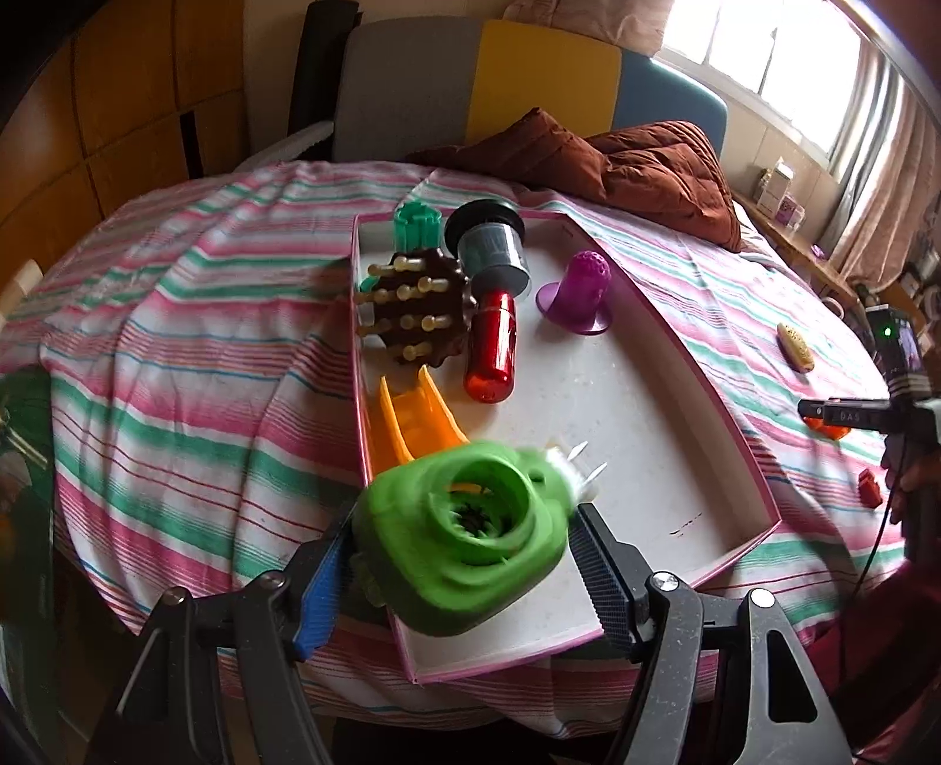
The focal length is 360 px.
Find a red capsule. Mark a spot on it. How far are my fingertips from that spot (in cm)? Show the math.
Where the fingertips would meet: at (466, 506), depth ≈ 13.1 cm
Red capsule: at (488, 378), depth ≈ 17.3 cm
Ahead = object depth - fingertip depth = 17.3 - 13.1 = 4.2 cm
Right of the fingertips ≈ 1.0 cm
Down from the fingertips ≈ -5.1 cm
Total distance = √(ahead² + right² + down²) = √(4.2² + 1.0² + (-5.1)²) = 6.7 cm
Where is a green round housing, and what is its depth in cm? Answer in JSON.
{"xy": [481, 500], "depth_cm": 10.0}
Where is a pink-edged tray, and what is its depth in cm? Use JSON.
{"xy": [684, 492], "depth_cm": 16.9}
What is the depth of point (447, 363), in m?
0.20
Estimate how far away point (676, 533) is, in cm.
15.5
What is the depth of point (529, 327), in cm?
22.8
